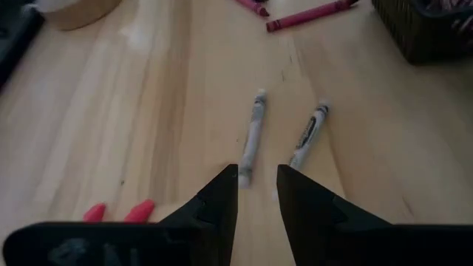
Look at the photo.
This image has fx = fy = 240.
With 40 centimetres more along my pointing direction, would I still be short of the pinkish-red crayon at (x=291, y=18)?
nope
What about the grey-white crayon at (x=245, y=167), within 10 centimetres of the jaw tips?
yep
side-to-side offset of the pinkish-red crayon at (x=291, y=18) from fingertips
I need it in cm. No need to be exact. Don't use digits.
right by four centimetres
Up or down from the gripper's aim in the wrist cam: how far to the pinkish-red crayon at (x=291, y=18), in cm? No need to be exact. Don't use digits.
up by eight centimetres
